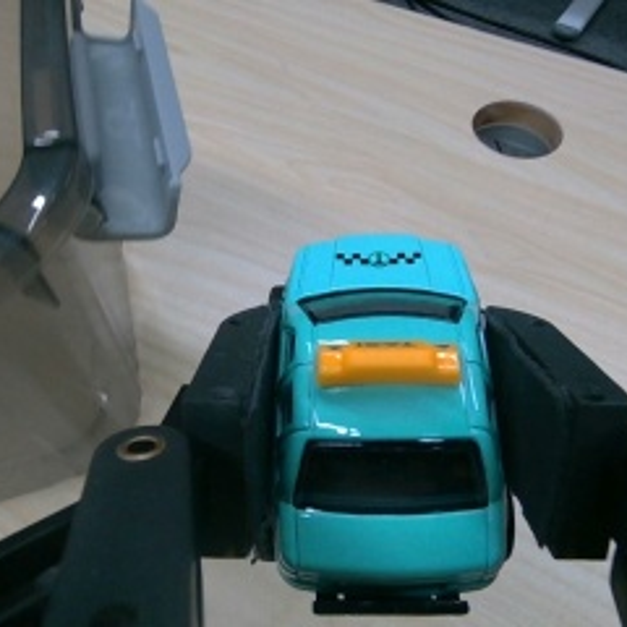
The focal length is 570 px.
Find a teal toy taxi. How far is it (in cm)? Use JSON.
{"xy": [390, 495], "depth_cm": 7.9}
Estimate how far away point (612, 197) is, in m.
0.286
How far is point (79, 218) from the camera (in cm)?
11.2
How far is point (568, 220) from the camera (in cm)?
27.7
